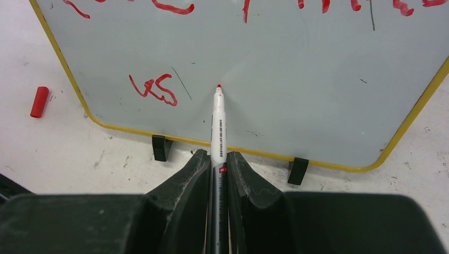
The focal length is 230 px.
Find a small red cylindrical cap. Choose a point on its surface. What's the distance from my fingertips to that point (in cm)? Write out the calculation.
Where the fingertips would meet: pixel (218, 154), depth ≈ 14.9 cm
Small red cylindrical cap: pixel (42, 92), depth ≈ 30.6 cm
Ahead = object depth - fingertip depth = 30.6 - 14.9 = 15.7 cm
Right of the fingertips ≈ -24.0 cm
Down from the fingertips ≈ -6.4 cm
Total distance = sqrt(ahead^2 + right^2 + down^2) = sqrt(15.7^2 + (-24.0)^2 + (-6.4)^2) = 29.4 cm
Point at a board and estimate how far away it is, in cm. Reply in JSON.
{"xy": [324, 65], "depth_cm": 15.6}
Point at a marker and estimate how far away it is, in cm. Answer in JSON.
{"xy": [217, 236], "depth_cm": 9.8}
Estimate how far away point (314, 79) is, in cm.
16.4
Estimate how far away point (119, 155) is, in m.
0.271
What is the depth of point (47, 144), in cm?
28.8
